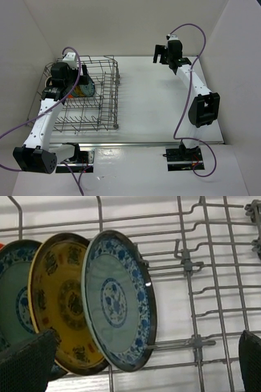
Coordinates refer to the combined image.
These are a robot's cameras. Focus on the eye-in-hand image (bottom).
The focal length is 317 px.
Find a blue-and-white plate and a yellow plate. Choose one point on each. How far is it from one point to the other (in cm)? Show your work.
Blue-and-white plate: at (117, 297), depth ≈ 34.6 cm
Yellow plate: at (65, 301), depth ≈ 32.6 cm
Difference across the image ≈ 5.2 cm
Depth difference = 34.6 - 32.6 = 2.0 cm
Total distance = sqrt(difference across the image^2 + depth difference^2) = sqrt(5.2^2 + 2.0^2) = 5.6 cm
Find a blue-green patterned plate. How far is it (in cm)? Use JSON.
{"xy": [9, 297], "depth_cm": 31.0}
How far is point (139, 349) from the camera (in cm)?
36.1
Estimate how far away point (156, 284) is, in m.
0.435
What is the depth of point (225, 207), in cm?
45.2
